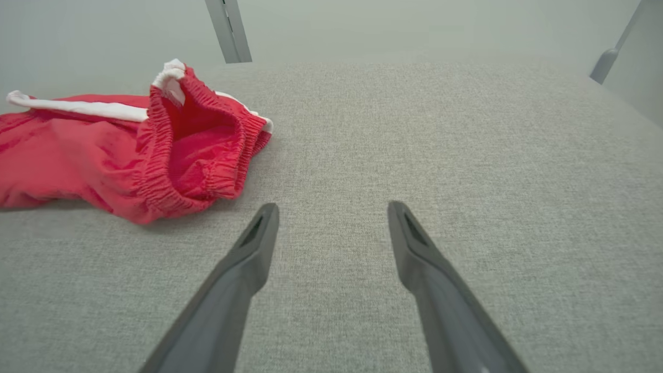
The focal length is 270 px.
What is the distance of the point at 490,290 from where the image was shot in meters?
0.15

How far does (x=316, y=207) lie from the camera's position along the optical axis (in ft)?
0.62

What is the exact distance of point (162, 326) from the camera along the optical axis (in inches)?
5.75

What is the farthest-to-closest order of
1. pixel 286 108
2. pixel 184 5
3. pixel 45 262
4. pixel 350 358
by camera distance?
pixel 184 5 → pixel 286 108 → pixel 45 262 → pixel 350 358

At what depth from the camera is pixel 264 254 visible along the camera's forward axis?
3.39 inches

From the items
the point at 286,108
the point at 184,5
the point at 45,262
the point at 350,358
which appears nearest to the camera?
the point at 350,358

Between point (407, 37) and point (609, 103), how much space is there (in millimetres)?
510

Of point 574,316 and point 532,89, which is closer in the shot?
point 574,316

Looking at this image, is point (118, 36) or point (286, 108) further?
point (118, 36)

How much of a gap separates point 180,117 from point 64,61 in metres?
0.89

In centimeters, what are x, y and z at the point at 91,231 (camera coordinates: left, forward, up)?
(17.3, 18.6, -3.2)

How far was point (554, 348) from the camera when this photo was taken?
0.436 feet

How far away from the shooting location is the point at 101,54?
0.70m

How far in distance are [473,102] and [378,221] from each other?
0.18 m

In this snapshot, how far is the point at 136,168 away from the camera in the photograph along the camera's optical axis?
168mm

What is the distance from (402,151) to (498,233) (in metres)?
0.09

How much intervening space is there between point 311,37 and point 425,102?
1.728 feet

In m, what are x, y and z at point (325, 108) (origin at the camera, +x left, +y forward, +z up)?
(0.006, 0.278, 0.079)

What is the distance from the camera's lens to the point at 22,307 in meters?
0.15

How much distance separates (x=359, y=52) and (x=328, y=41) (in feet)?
0.28

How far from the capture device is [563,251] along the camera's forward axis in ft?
0.54

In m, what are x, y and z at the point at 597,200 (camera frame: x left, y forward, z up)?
(-0.185, 0.189, -0.009)

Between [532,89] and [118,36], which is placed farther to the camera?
[118,36]
